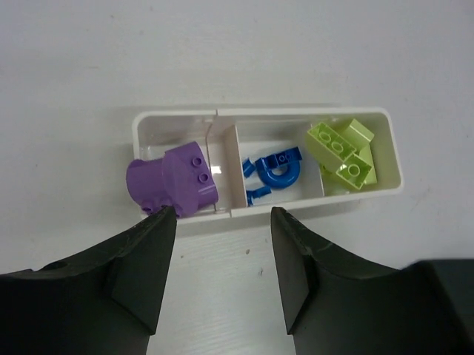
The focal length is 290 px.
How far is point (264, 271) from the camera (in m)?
0.315
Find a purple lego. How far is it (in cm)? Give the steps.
Pixel: (176, 180)
Edges: (162, 158), (180, 216)
Span in the image = √((180 - 162)² + (216 - 158)²) = 61 px
Physical span ≈ 4.8 cm
Depth = focal length × physical span / span in the image = 290 × 4.8 / 61 = 22.8 cm
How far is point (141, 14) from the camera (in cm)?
32.2
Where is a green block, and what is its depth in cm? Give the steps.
Pixel: (326, 146)
Edges: (308, 130), (344, 161)
Span in the image = √((344 - 308)² + (161 - 130)²) = 48 px
Physical span ≈ 4.7 cm
Depth = focal length × physical span / span in the image = 290 × 4.7 / 48 = 28.4 cm
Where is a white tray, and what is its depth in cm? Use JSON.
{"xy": [229, 134], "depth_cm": 29.9}
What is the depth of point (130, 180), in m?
0.215
